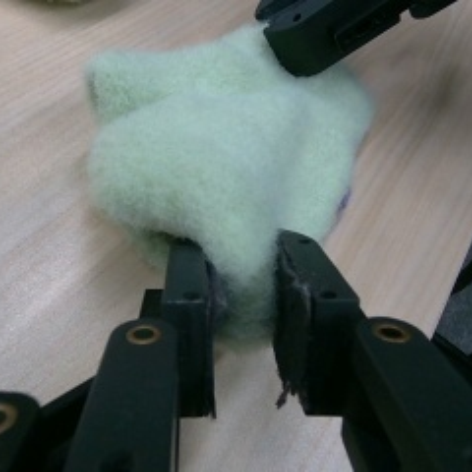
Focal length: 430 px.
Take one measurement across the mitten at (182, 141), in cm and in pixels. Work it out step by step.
Real span ~ 9.0 cm
Opposite edges: (86, 83), (330, 231)
Span in pixels = sqrt((330 - 86)**2 + (231 - 83)**2) = 285 px
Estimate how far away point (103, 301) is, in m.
0.110
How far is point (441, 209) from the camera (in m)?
0.160
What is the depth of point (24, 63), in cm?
13.9
